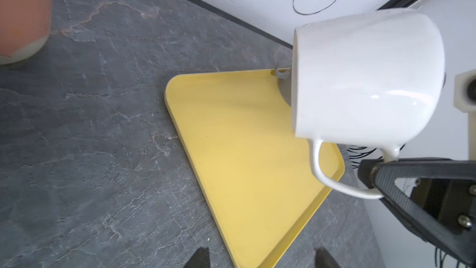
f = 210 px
Move the jaws to point at the white mug seen at (368,68): how far each way?
A. left by 2.5 in; up by 2.6 in B. right by 2.5 in; up by 2.6 in C. left by 2.5 in; down by 2.6 in D. right by 2.5 in; down by 2.6 in
B
Would the hand remain short of the white mug seen at (368,68) following a 5 in forward move along its axis?
A. No B. Yes
A
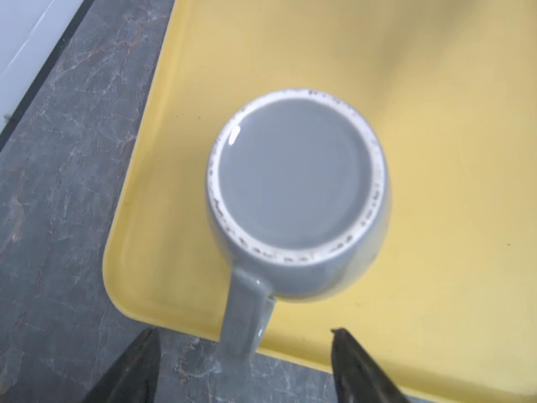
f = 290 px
Move the jaws to point at the yellow tray seen at (422,19): how far each way?
A. right by 5.0 in; down by 3.6 in B. right by 5.0 in; up by 3.6 in C. left by 5.0 in; down by 3.6 in D. left by 5.0 in; up by 3.6 in
B
Would the hand remain short of the yellow tray seen at (422,19) following a 3 in forward move along its axis?
A. No B. Yes
B
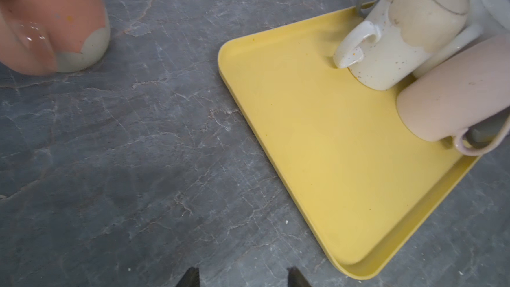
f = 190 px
Move the jaws to point at the mug seen at (472,86): how far each way?
A. right by 9.5 in; up by 2.6 in B. left by 9.5 in; down by 2.6 in C. right by 9.5 in; down by 2.6 in D. left by 9.5 in; up by 2.6 in
A
Would the hand remain short of the tray seen at (366,179) following a 2 in forward move along its axis?
A. Yes B. No
A
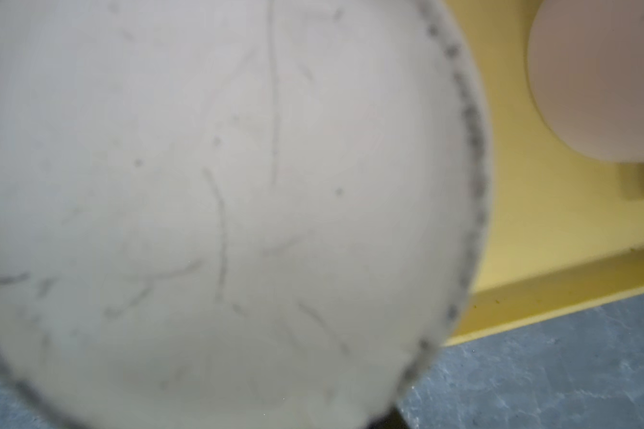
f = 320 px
Move the jaws to point at the mug seen at (643,38): how far each way?
A. right by 4.1 in; down by 3.1 in B. right by 4.1 in; up by 3.1 in C. left by 4.1 in; down by 3.1 in D. left by 4.1 in; up by 3.1 in
B
Would the hand remain short of the yellow tray seen at (578,248) following a 0.73 in forward move along its axis?
A. Yes B. No
A
